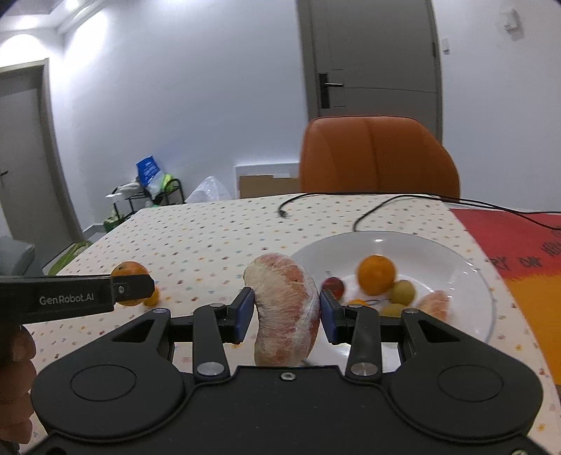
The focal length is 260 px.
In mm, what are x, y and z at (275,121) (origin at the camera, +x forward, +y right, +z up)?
(1596, -89, 717)

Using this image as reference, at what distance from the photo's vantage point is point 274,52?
54.24 inches

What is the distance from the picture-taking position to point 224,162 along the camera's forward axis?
177.1 centimetres

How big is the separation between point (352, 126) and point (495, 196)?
2.654ft

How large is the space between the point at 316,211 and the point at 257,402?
432 millimetres

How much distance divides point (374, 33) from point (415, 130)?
1119 mm

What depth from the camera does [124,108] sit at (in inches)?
65.32

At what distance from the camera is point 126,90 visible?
62.34 inches

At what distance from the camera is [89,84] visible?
1.575 meters

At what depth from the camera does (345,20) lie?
120.4cm

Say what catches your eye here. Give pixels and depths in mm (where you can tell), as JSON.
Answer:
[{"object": "red fruit", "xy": [333, 286]}, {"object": "white plate", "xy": [386, 236], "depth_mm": 295}, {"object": "red mat", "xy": [508, 238], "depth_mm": 321}, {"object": "peeled pomelo segment", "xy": [286, 308], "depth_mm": 127}]

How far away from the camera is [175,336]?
0.083 metres

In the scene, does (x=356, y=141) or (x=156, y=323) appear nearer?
(x=156, y=323)

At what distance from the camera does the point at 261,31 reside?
1.315 m

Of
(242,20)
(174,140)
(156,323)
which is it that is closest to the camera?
(156,323)

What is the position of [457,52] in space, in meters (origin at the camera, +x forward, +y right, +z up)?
(0.958, 0.931, 0.991)

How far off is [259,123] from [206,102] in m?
0.419

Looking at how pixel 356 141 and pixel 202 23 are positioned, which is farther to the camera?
pixel 202 23
